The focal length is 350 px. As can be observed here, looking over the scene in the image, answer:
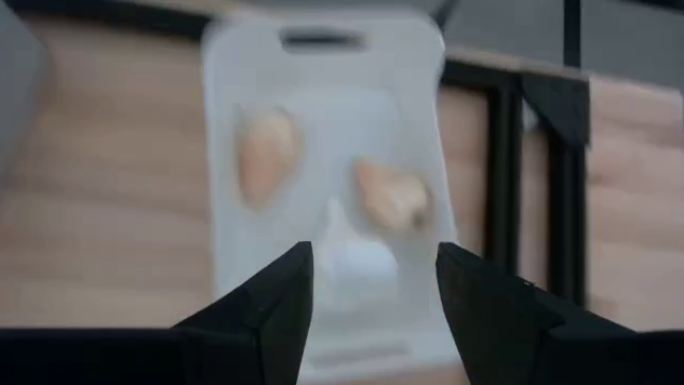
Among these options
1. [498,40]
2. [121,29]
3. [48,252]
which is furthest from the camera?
[498,40]

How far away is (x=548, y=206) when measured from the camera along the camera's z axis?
0.916 ft

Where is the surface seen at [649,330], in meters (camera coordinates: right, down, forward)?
(0.241, 0.108, 0.269)

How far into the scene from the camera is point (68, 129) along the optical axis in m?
0.255

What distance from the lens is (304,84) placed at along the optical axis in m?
0.277

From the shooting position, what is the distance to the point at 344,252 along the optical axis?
0.253 m

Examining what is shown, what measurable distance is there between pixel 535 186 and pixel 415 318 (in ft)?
0.475

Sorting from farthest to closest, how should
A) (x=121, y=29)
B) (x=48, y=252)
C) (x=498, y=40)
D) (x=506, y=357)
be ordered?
(x=498, y=40) > (x=121, y=29) > (x=48, y=252) > (x=506, y=357)

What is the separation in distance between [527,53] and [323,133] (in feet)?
4.383

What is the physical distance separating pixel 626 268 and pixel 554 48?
133.9cm

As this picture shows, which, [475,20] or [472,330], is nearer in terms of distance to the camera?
[472,330]

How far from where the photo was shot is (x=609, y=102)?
30.5 centimetres

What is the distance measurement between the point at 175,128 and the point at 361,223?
0.509 feet

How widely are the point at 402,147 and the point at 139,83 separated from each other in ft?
0.675

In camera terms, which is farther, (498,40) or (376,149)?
(498,40)

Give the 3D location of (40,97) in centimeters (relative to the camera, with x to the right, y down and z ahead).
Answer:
(-21.9, -6.9, 25.7)

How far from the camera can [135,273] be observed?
0.792 ft

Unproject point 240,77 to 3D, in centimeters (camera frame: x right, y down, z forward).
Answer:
(-7.4, -8.4, 25.8)

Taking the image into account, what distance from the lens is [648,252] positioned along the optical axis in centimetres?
28.3

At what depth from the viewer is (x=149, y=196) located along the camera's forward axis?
252 mm

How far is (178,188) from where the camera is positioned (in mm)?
255

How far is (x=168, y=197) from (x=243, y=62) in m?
0.111

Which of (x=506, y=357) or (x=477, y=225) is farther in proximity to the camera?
(x=477, y=225)
